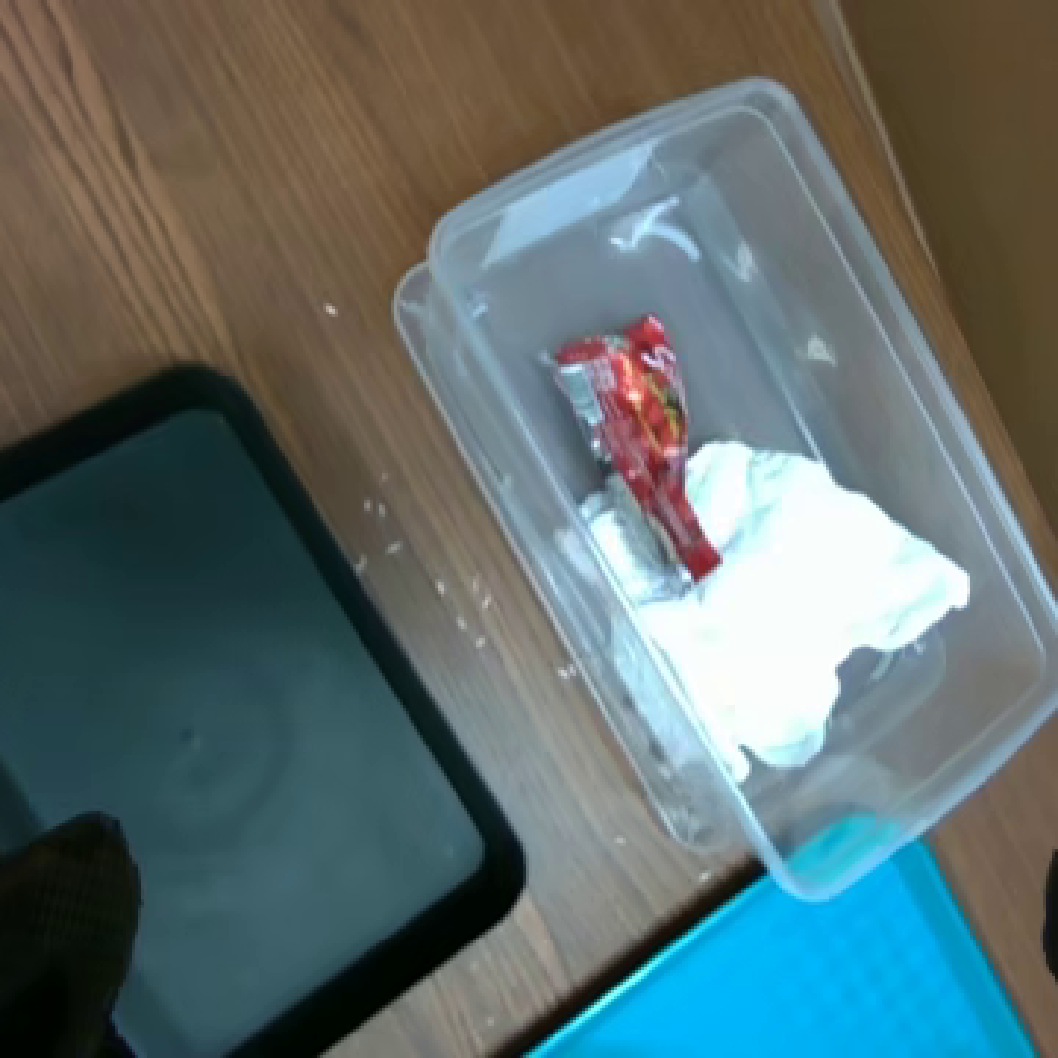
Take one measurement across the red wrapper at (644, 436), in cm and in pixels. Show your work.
Actual size ~ 12.8 cm
Endpoints: (604, 335), (701, 578)
Size in pixels = sqrt((701 - 604)**2 + (578 - 335)**2) = 262 px
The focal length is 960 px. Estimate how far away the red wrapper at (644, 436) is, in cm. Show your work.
Distance = focal length * actual size / size in pixels = 960 * 12.8 / 262 = 46.9 cm
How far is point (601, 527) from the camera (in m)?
0.461
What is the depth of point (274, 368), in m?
0.438
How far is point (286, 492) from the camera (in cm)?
43.2
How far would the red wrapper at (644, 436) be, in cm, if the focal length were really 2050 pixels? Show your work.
Distance = focal length * actual size / size in pixels = 2050 * 12.8 / 262 = 100.2 cm
